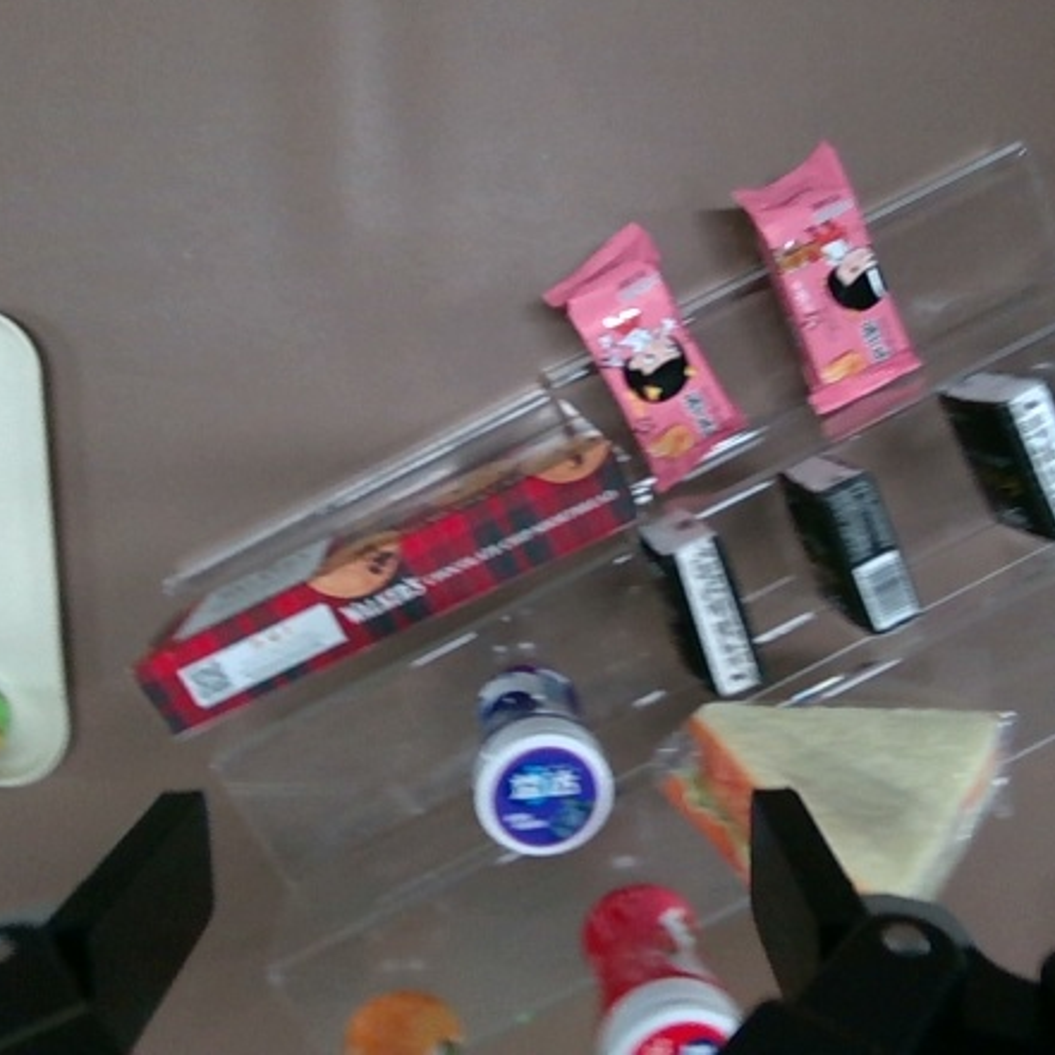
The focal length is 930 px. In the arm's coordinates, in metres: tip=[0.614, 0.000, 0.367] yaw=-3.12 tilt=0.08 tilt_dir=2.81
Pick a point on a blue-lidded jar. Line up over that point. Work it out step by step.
Blue-lidded jar: pixel (544, 785)
Where the gripper would land: (482, 511)
Offset right in the picture ≈ 0.021 m
Offset up in the picture ≈ -0.103 m
Picture right, in the arm's axes = (cos(yaw), sin(yaw)) = (cos(-3.12), sin(-3.12)) = (-1.000, -0.022)
Picture up, in the arm's axes = (-sin(yaw), cos(yaw)) = (0.022, -1.000)
Move = offset right * picture right + offset up * picture up = 0.021 * (-1.000, -0.022) + (-0.103) * (0.022, -1.000) = (-0.023, 0.103) m
New position = tip + move = (0.614, 0.000) + (-0.023, 0.103) = (0.591, 0.103) m
Length of the move = sqrt((-0.023)^2 + 0.103^2) = 0.106 m
Lined up already (within 0.02 m)? 0.106 >= 0.02, so no
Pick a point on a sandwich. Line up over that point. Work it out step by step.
Sandwich: pixel (895, 781)
Where the gripper would land: (482, 511)
Offset right in the picture ≈ 0.155 m
Offset up in the picture ≈ -0.094 m
Picture right, in the arm's axes = (cos(yaw), sin(yaw)) = (cos(-3.12), sin(-3.12)) = (-1.000, -0.022)
Picture up, in the arm's axes = (-sin(yaw), cos(yaw)) = (0.022, -1.000)
Move = offset right * picture right + offset up * picture up = 0.155 * (-1.000, -0.022) + (-0.094) * (0.022, -1.000) = (-0.157, 0.091) m
New position = tip + move = (0.614, 0.000) + (-0.157, 0.091) = (0.457, 0.091) m
Length of the move = sqrt((-0.157)^2 + 0.091^2) = 0.181 m
Lined up already (within 0.02 m)? 0.181 >= 0.02, so no
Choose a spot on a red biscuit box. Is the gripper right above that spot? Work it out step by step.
Red biscuit box: pixel (300, 613)
Where the gripper would land: (482, 511)
Offset right in the picture ≈ -0.083 m
Offset up in the picture ≈ -0.044 m
Picture right, in the arm's axes = (cos(yaw), sin(yaw)) = (cos(-3.12), sin(-3.12)) = (-1.000, -0.022)
Picture up, in the arm's axes = (-sin(yaw), cos(yaw)) = (0.022, -1.000)
Move = offset right * picture right + offset up * picture up = -0.083 * (-1.000, -0.022) + (-0.044) * (0.022, -1.000) = (0.082, 0.046) m
New position = tip + move = (0.614, 0.000) + (0.082, 0.046) = (0.696, 0.046) m
Length of the move = sqrt(0.082^2 + 0.046^2) = 0.094 m
Lined up (within 0.02 m)? 0.094 >= 0.02, so no
